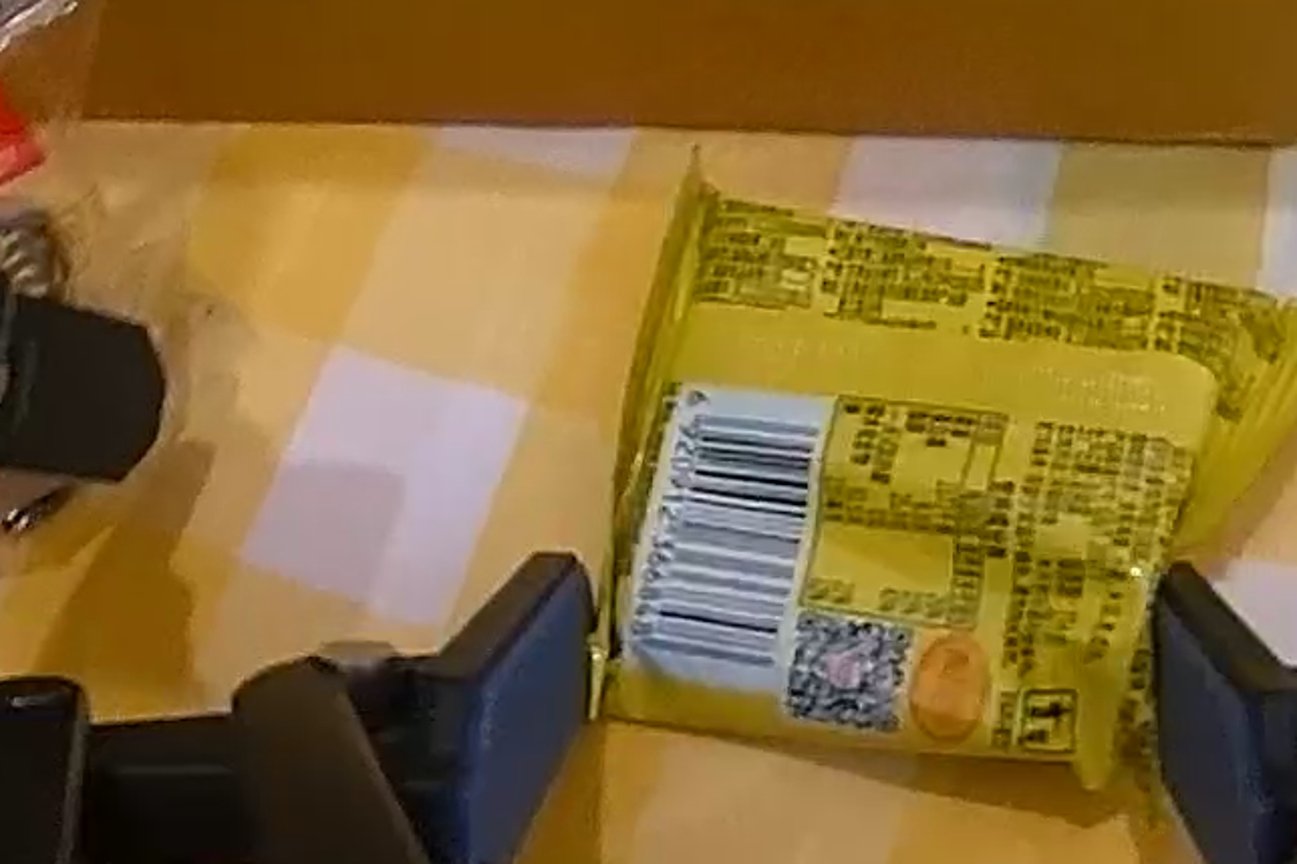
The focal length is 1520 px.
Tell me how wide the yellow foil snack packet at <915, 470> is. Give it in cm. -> About 5.7 cm, judging by the image.
